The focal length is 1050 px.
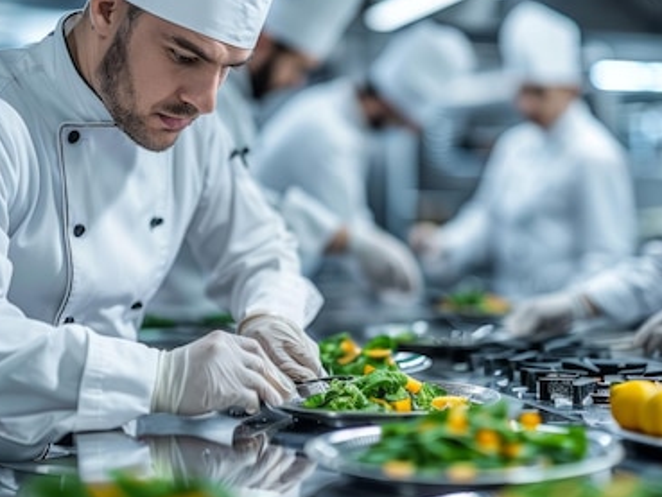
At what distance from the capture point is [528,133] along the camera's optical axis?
556cm

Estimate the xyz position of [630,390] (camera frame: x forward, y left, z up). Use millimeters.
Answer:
(1573, -452, -214)

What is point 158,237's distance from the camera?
221 cm

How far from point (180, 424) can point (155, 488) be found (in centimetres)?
75

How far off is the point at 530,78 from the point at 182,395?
3805 millimetres

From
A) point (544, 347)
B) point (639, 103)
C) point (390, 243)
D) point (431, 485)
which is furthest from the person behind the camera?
point (639, 103)

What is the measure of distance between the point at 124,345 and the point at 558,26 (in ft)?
13.0

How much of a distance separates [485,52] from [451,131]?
51 centimetres

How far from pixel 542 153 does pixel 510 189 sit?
276 millimetres

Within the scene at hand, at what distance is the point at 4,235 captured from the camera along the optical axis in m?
1.78

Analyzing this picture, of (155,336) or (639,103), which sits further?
(639,103)

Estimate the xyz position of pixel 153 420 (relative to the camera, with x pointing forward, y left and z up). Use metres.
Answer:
(1.86, 0.31, -0.30)

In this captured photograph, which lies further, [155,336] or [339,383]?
[155,336]

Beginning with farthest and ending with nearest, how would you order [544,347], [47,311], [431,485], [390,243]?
[390,243] → [544,347] → [47,311] → [431,485]

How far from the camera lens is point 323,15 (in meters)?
4.14

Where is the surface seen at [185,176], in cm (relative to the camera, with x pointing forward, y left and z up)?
(232, 32, 16)

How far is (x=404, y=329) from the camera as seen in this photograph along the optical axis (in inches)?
124

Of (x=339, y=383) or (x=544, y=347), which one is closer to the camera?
(x=339, y=383)

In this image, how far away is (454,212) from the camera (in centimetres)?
640

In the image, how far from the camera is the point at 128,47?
6.46 feet

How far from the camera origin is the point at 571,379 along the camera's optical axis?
6.46 feet

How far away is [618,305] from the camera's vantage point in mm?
3387

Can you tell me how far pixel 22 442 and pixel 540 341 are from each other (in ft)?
4.90
